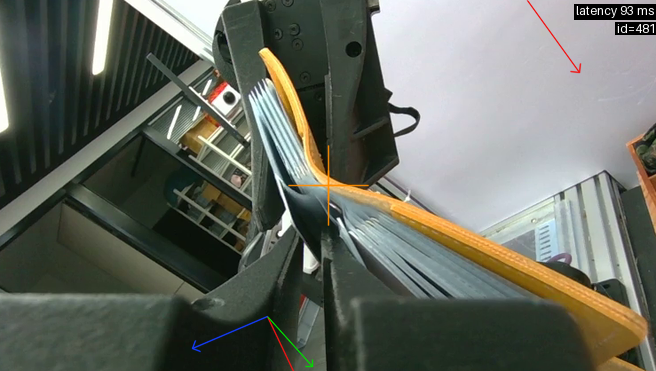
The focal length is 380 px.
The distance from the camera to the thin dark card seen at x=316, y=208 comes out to 0.13 m.
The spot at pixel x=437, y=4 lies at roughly 0.54 m from the camera.
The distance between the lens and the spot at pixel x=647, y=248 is 0.49 m.
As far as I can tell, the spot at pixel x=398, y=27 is 0.58 m from the camera.
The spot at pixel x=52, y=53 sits 2.69 m from the camera.
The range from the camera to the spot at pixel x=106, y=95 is 3.65 m.
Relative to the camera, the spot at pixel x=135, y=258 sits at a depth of 4.01 m.
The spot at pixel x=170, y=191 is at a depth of 4.35 m.
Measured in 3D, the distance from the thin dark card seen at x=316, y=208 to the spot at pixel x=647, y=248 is 0.56 m.
